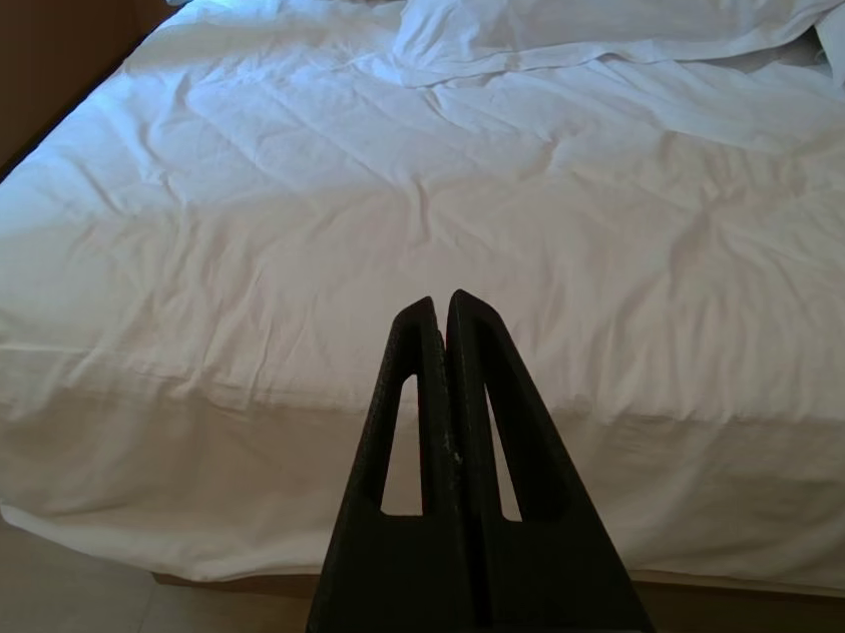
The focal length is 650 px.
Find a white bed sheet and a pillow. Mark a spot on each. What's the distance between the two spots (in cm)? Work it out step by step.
White bed sheet: at (733, 230), depth: about 67.0 cm
Pillow: at (484, 23), depth: about 98.8 cm
Offset in the image plane: about 42.6 cm
Depth offset = 98.8 - 67.0 = 31.8 cm
Distance = sqrt(offset in the image plane^2 + depth offset^2) = sqrt(42.6^2 + 31.8^2) = 53.2 cm
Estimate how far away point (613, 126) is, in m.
0.856
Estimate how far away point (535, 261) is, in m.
0.644
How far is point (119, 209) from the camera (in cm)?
72.4
